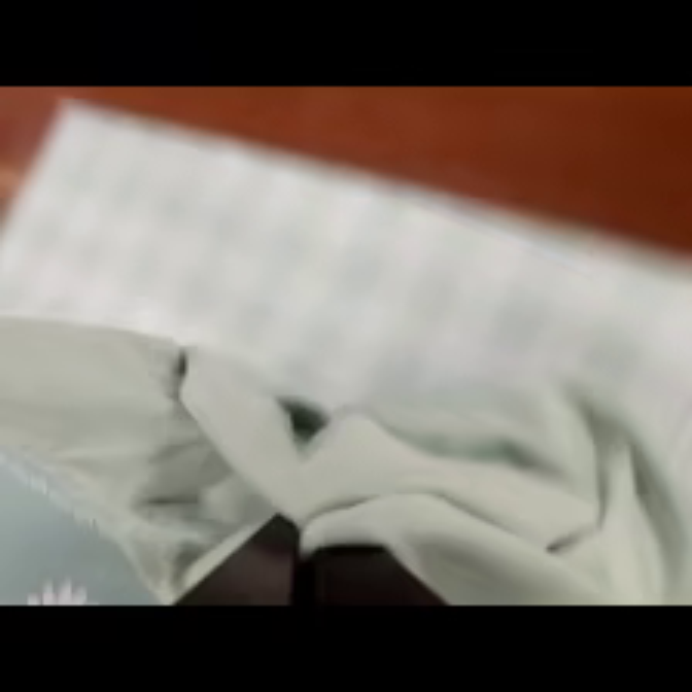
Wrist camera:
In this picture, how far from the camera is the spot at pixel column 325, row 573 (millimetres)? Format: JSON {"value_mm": 159}
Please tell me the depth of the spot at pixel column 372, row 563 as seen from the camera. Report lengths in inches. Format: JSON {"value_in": 5.9}
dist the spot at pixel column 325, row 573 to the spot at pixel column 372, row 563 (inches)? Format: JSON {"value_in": 0.6}
